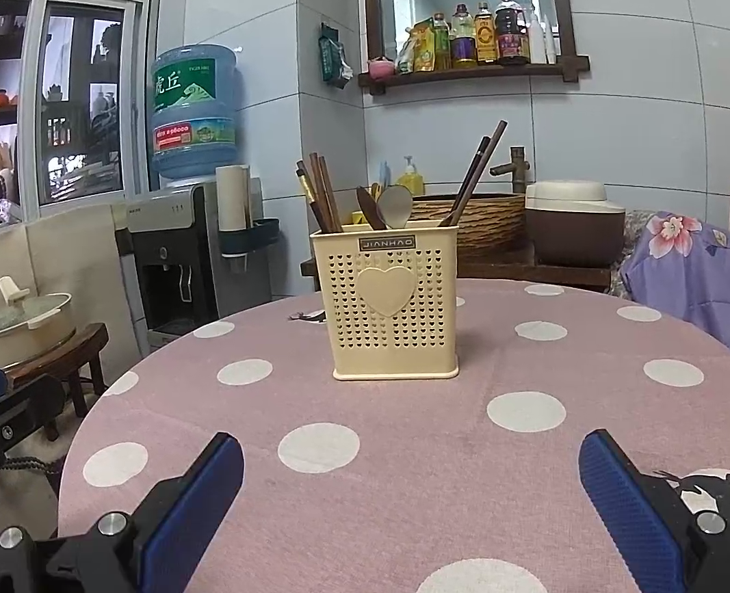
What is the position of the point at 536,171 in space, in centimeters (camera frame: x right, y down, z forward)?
(55.0, -41.5, 124.9)

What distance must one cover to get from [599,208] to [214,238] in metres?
0.937

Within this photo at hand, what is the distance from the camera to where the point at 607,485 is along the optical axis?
8.4 centimetres

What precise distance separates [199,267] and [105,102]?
0.719 meters

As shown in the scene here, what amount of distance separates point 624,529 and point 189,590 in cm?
23.6

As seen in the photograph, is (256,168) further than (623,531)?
Yes

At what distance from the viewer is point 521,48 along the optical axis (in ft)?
3.454

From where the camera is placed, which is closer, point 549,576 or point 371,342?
point 549,576

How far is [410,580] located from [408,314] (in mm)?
262

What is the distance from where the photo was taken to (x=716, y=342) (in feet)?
1.322

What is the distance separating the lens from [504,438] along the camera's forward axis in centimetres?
31.2

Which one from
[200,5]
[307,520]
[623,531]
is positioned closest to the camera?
[623,531]

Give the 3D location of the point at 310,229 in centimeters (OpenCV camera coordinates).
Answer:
(-16.0, -19.4, 120.5)

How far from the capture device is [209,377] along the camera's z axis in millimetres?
487

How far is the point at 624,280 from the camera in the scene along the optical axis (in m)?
0.792

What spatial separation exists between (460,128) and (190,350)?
1134 mm

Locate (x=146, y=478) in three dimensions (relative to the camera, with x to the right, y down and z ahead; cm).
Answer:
(-18.9, 14.9, 29.7)

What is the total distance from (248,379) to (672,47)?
1502 millimetres

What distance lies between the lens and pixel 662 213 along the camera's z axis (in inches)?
31.76

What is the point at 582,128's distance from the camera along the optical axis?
1142 mm

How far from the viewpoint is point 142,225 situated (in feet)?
3.571

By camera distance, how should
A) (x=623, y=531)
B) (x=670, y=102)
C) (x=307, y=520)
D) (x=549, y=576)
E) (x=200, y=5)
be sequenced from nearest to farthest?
(x=623, y=531) → (x=549, y=576) → (x=307, y=520) → (x=670, y=102) → (x=200, y=5)

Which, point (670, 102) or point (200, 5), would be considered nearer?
point (670, 102)
